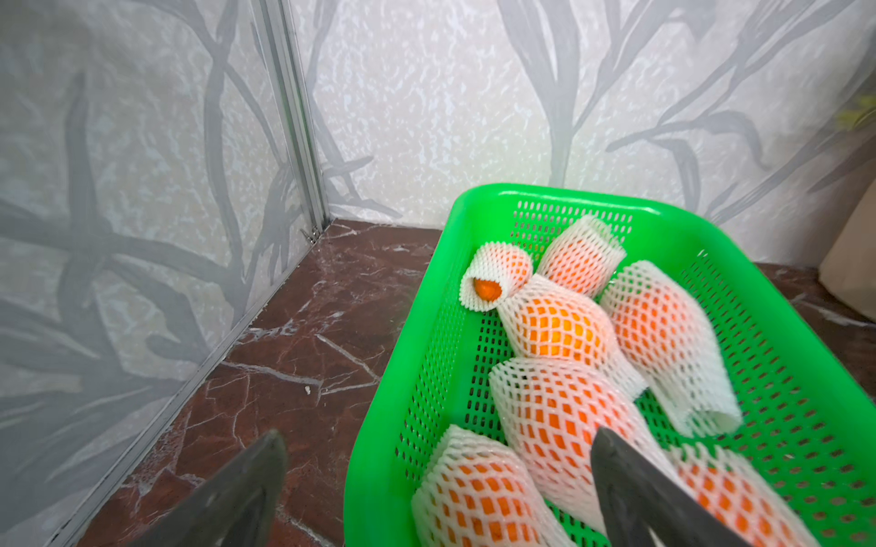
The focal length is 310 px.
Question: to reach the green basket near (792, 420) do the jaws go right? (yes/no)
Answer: yes

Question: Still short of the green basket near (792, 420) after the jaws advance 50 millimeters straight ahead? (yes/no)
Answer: yes

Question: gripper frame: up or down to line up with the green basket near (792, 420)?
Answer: down

